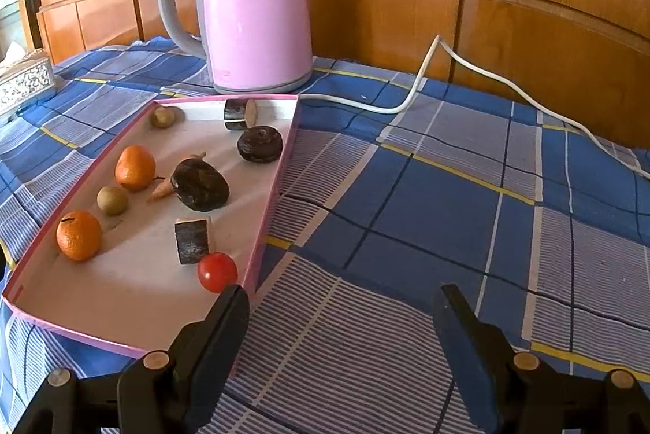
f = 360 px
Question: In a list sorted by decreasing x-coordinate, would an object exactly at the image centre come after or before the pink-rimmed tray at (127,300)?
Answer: before

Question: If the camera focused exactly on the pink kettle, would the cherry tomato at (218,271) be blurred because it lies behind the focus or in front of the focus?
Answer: in front of the focus

